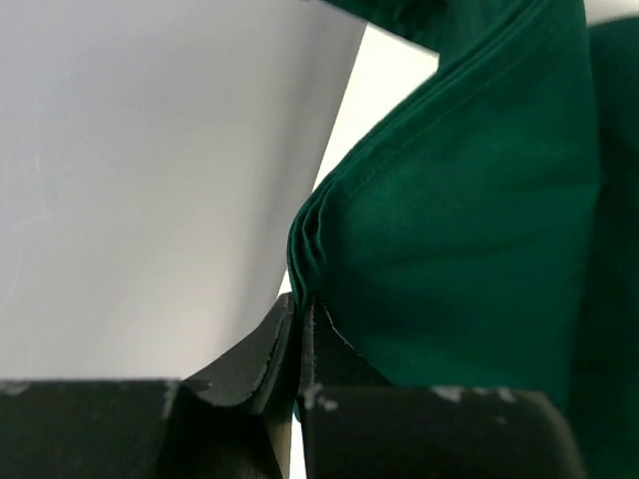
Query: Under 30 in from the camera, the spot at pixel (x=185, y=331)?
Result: yes
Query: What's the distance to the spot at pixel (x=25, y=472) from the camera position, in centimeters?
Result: Depth: 2.9 cm.
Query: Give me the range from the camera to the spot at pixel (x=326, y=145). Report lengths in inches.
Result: About 11.8 in from the camera.
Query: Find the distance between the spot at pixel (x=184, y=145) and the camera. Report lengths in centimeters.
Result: I'd say 25.7 cm.
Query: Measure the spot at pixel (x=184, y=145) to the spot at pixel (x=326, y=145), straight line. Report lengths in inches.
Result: Straight line: 3.7 in.
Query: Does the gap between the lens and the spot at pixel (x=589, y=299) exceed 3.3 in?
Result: yes
